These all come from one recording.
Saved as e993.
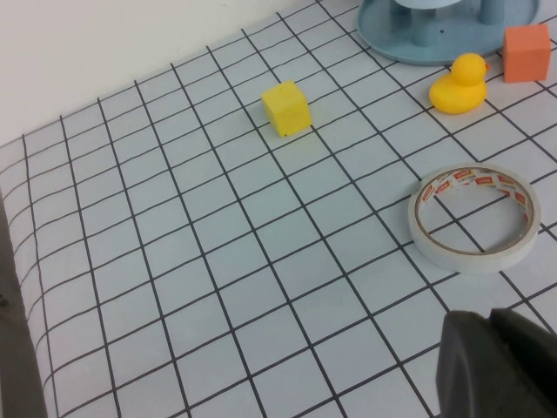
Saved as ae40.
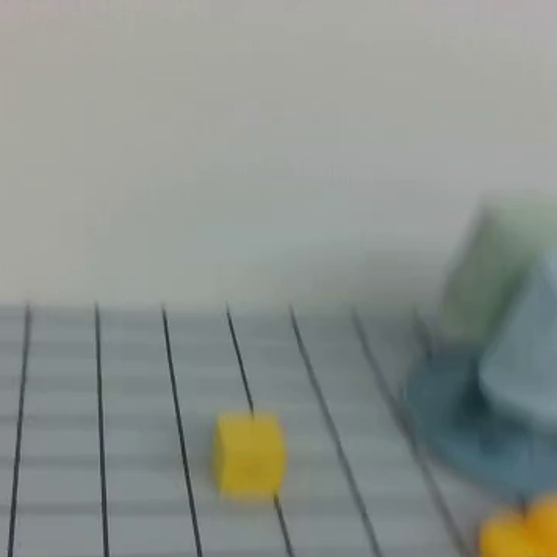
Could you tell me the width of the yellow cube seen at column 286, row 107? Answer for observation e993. About 40mm across.
